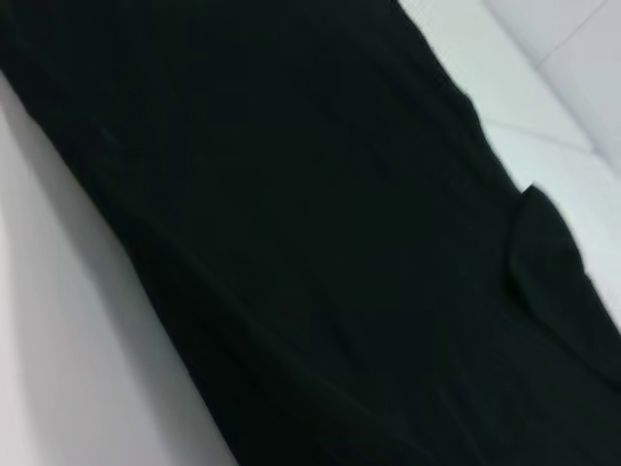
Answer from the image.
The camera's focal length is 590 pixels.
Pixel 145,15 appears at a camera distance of 39.5cm.
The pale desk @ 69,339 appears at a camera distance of 22.9cm.
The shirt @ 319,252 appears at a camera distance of 35.1cm.
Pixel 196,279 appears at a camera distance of 26.8cm.
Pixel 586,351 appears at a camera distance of 47.3cm.
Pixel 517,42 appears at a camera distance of 104.1cm.
